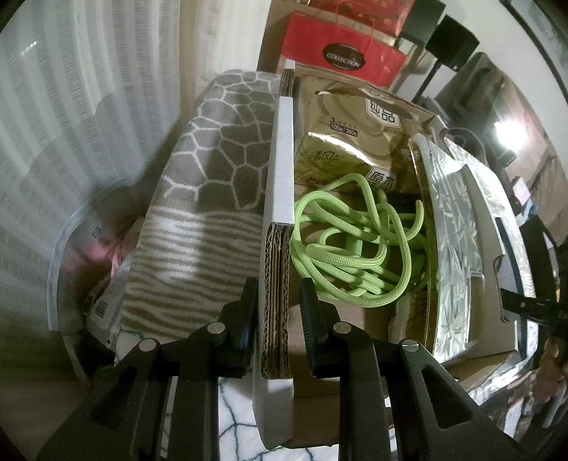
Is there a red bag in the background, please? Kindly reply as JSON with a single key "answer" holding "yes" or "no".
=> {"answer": "yes"}
Is the camera closer to the spot at pixel (411,74) than to the silvery leaf-patterned bag located at (453,226)?
=> No.
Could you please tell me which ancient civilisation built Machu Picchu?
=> Machu Picchu was built by the Inca civilisation.
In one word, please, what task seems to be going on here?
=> Packing
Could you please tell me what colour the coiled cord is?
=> Bright lime green
Which is closer: the spot at pixel (190,330), the spot at pixel (104,324)?
=> spot at pixel (190,330)
Quick one: depth of the cardboard box located at (277,182) (mm)?
=> 92
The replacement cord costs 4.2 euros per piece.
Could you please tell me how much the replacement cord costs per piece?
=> 4.2 euros
